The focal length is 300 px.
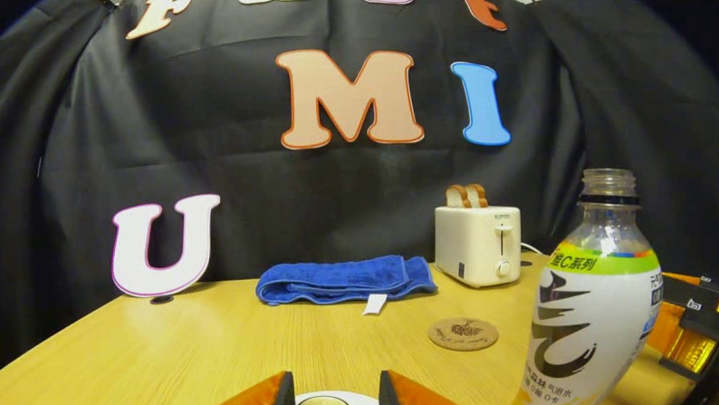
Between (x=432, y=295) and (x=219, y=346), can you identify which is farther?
(x=432, y=295)

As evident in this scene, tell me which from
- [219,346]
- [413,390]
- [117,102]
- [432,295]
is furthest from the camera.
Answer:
[117,102]

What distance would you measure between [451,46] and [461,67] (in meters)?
0.096

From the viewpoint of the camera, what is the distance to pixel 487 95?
0.773 m

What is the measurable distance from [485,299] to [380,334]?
208 mm

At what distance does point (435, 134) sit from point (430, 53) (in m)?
0.306

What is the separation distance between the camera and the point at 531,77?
30.77 inches

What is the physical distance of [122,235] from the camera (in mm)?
551

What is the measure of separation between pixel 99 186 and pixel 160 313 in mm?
495

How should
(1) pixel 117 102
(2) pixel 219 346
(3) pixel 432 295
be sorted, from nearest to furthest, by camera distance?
(2) pixel 219 346, (3) pixel 432 295, (1) pixel 117 102

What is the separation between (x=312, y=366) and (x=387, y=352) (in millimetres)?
84

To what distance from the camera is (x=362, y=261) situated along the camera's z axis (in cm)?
71.0

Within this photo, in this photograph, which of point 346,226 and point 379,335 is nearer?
point 379,335

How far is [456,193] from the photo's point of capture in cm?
59.6

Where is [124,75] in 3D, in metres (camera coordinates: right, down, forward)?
(-0.715, -0.511, 0.610)

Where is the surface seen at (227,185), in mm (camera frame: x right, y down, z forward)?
(-328, -59, 678)

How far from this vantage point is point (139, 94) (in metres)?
0.629

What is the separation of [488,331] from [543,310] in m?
0.255

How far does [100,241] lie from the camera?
1.753 ft

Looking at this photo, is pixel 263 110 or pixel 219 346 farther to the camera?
pixel 263 110

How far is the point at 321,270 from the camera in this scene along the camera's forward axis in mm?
579

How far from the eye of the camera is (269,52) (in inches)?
26.98

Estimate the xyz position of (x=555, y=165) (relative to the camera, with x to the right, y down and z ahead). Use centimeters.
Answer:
(61.2, -15.9, 75.6)
